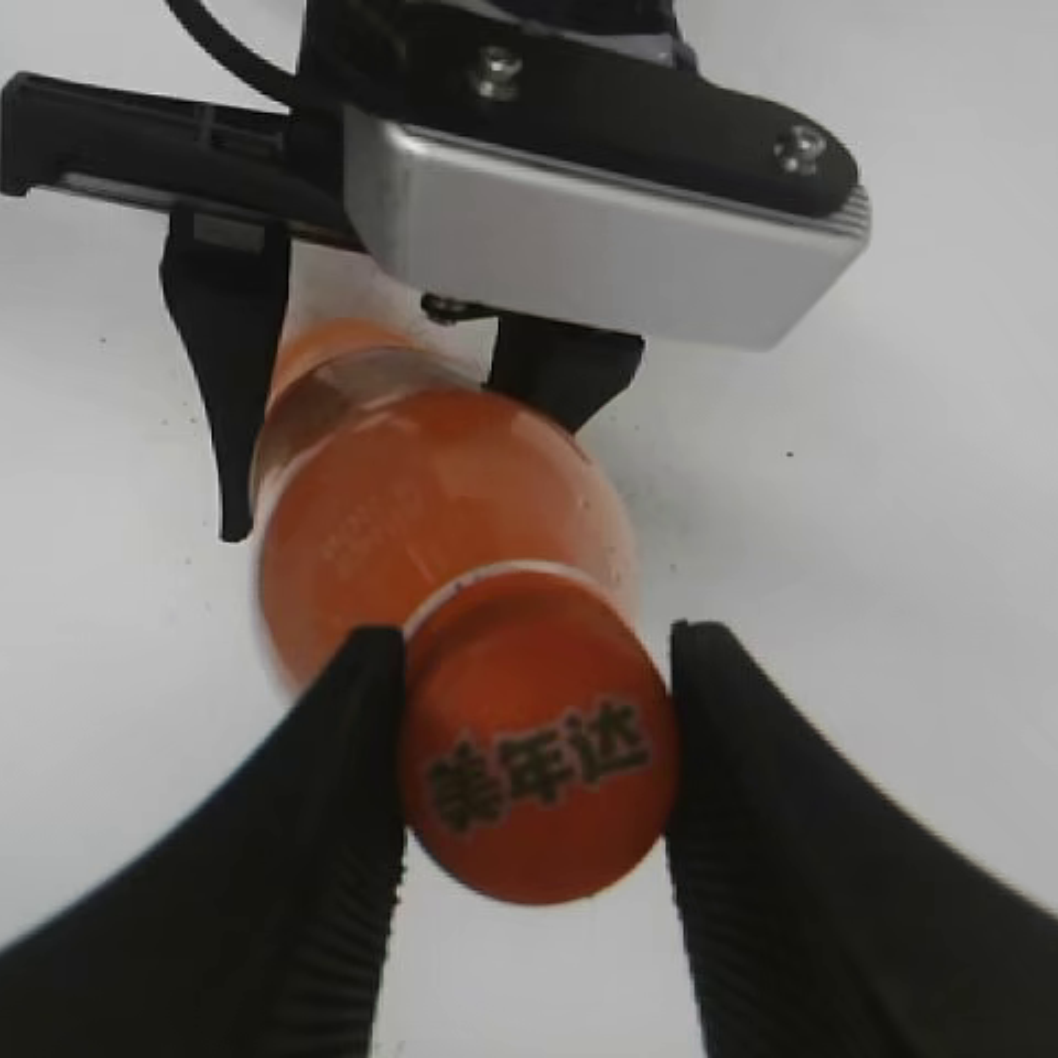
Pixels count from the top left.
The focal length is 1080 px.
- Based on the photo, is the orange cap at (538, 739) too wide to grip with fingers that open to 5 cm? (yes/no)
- No.
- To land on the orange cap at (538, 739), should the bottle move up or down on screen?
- Down.
